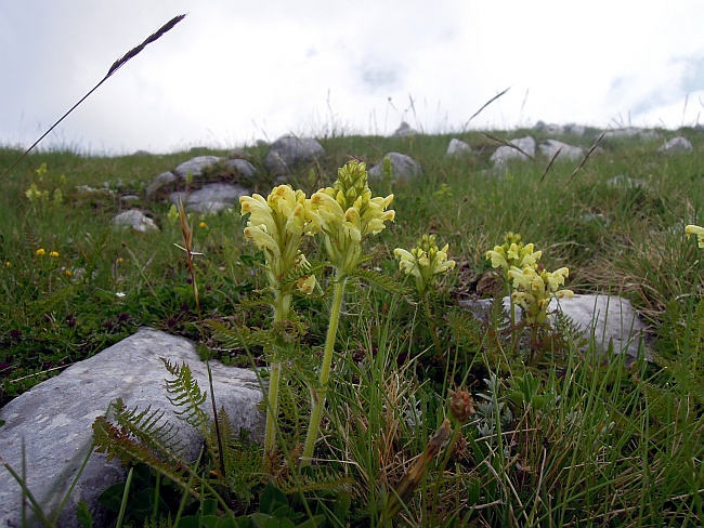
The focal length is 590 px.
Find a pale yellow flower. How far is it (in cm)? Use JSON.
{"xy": [279, 236], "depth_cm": 31.0}
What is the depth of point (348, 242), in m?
0.297
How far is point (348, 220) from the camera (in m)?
0.288
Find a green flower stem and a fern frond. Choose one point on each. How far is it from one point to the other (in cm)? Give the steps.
Green flower stem: at (325, 372), depth ≈ 29.2 cm
Fern frond: at (138, 452), depth ≈ 27.6 cm
Gap across the image ≈ 9.4 cm
Depth gap = 29.2 - 27.6 = 1.6 cm
Total distance = √(gap across the image² + depth gap²) = √(9.4² + 1.6²) = 9.5 cm
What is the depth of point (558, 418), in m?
0.350
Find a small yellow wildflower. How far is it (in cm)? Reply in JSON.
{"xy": [348, 215], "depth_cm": 28.5}
